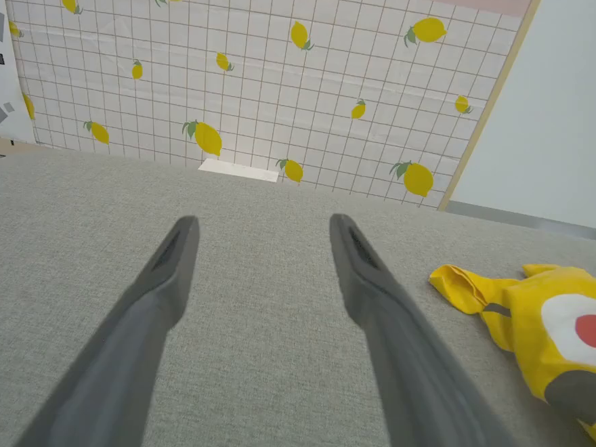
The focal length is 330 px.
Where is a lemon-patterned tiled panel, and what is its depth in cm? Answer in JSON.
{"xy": [252, 72], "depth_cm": 82.9}
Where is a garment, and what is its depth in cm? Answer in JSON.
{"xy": [577, 329], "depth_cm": 19.2}
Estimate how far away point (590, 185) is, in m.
0.960
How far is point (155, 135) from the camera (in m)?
0.961
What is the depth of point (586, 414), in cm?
15.7
